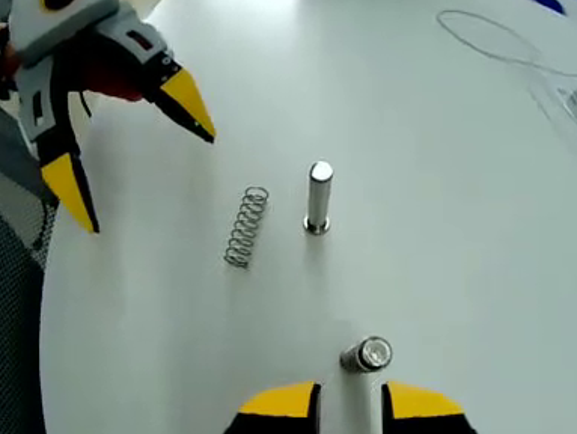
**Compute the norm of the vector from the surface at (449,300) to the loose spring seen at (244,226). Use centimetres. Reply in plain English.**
The estimated distance from the loose spring seen at (244,226) to the surface at (449,300) is 14.1 centimetres.

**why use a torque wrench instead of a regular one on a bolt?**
It lets you tighten the bolt to a set torque so you don't over- or under-tighten it.

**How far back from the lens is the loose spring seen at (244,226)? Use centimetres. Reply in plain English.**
In camera coordinates, the loose spring seen at (244,226) has a depth of 20.8 centimetres.

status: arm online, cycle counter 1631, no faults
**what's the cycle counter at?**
1631

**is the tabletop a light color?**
Yes, it's white or pale grey.

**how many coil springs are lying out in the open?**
One.

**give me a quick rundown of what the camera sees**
A pale work surface holds a few small metal parts: a coil spring, a smooth pin with a flanged base, and a short metal cylinder. A second gripper with yellow-tipped fingers reaches in at the upper left, and this camera's own yellow and black fingers are at the bottom. A thin loop of wire or cord lies at the upper right.

